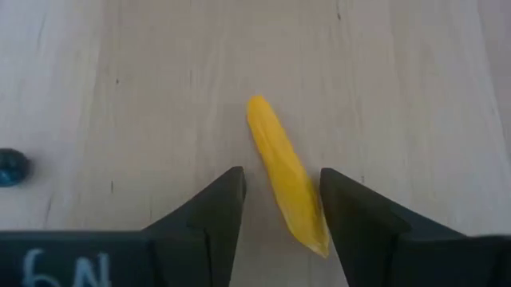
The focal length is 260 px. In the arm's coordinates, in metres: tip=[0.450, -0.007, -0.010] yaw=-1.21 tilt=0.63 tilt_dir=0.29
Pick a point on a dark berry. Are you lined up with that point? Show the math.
Dark berry: at (12, 168)
Spot straight below the gripper: (279, 184)
Error right in the image ~ -0.101 m
Error up in the image ~ 0.003 m
Image right, in the arm's axes = (cos(yaw), sin(yaw)) = (cos(-1.21), sin(-1.21)) = (0.353, -0.936)
Image up, in the arm's axes = (-sin(yaw), cos(yaw)) = (0.936, 0.353)
Move = error right * image right + error up * image up = -0.101 * (0.353, -0.936) + 0.003 * (0.936, 0.353) = (-0.033, 0.096) m
Target = tip + move = (0.450, -0.007) + (-0.033, 0.096) = (0.417, 0.089) m
Length of the move = sqrt((-0.033)**2 + 0.096**2) = 0.102 m
Lined up (within 0.02 m)? 0.102 >= 0.02, so no
